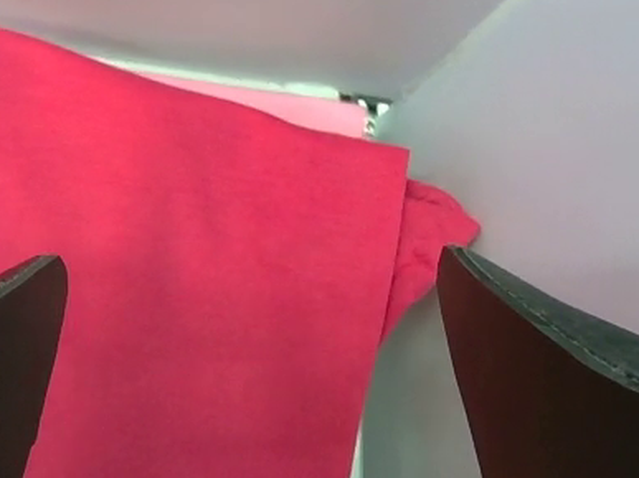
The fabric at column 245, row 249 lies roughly 4.4 inches from the fingertips.
